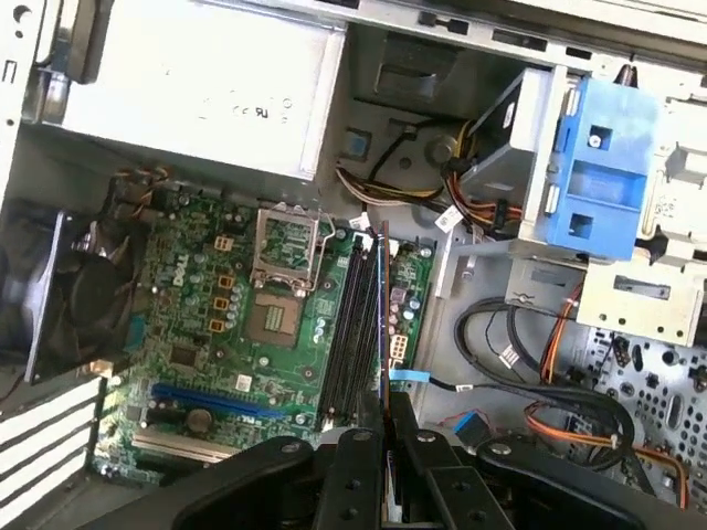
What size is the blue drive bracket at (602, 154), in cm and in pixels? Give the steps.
True size ≈ 8.0 cm
Edges: (582, 251), (617, 85)
Size in the image = √((617 - 582)² + (251 - 85)²) = 170 px
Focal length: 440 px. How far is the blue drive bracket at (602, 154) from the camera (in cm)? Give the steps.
Distance from the camera = focal length · true size / size in the image = 440 · 8.0 / 170 = 20.7 cm
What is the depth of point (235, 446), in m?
0.36
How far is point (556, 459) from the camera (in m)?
0.10
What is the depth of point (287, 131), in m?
0.22
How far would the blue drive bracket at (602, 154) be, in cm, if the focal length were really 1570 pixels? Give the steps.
Distance from the camera = focal length · true size / size in the image = 1570 · 8.0 / 170 = 73.9 cm
